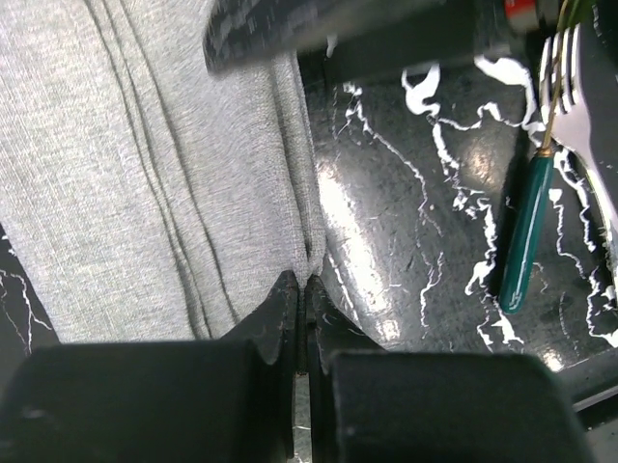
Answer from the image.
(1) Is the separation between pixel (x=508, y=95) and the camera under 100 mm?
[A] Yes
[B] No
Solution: B
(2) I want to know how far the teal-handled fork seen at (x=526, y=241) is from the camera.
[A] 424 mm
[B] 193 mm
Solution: B
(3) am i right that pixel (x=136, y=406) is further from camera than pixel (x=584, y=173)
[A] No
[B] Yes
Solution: A
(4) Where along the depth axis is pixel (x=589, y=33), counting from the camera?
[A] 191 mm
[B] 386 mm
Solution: A
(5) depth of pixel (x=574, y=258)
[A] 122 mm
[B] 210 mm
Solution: B
